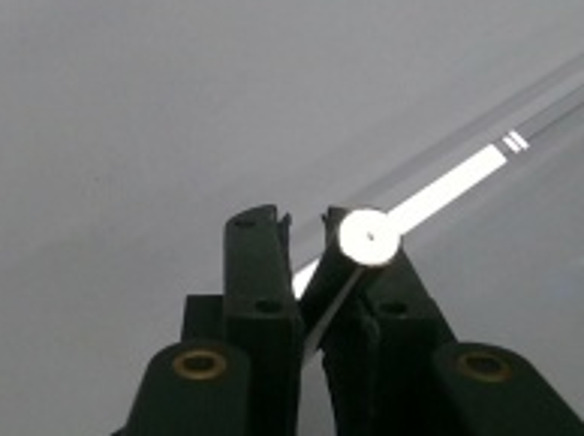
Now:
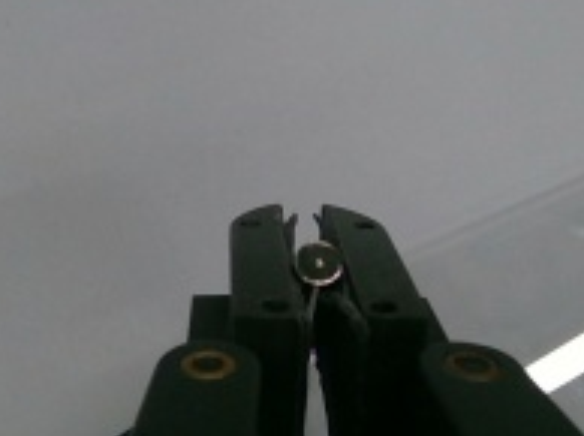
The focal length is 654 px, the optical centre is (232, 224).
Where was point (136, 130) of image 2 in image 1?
[54, 113]
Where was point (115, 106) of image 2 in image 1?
[29, 93]
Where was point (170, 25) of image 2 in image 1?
[74, 11]
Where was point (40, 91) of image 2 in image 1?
out of view
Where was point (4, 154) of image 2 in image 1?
out of view
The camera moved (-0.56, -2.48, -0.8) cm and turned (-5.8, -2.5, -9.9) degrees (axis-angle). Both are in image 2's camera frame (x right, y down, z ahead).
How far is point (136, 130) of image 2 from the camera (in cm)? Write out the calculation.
Same point in image 1: (54, 113)
Lens distortion: small
Without the rotation = (54, 113) rotated by (5.8, 2.5, 9.9) degrees = (108, 18)
Disparity in y = 18 − 130 = -112 px
Pixels from centre = 18 − 224 = -206 px
Depth = (focal length × move down − pixels from centre × move ahead) / disparity = (654 × (-2.48) − (-206) × (-0.8)) / (-112) = (-1621.92 − 164.8) / (-112) = -1786.72 / (-112) = 16.0 cm
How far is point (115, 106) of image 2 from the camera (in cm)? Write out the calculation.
Same point in image 1: (29, 93)
Lens distortion: small
Without the rotation = (29, 93) rotated by (5.8, 2.5, 9.9) degrees = (86, -7)
Disparity in y = -7 − 106 = -113 px
Pixels from centre = -7 − 224 = -231 px
Depth = (focal length × move down − pixels from centre × move ahead) / disparity = (654 × (-2.48) − (-231) × (-0.8)) / (-113) = (-1621.92 − 184.8) / (-113) = -1806.72 / (-113) = 16.0 cm
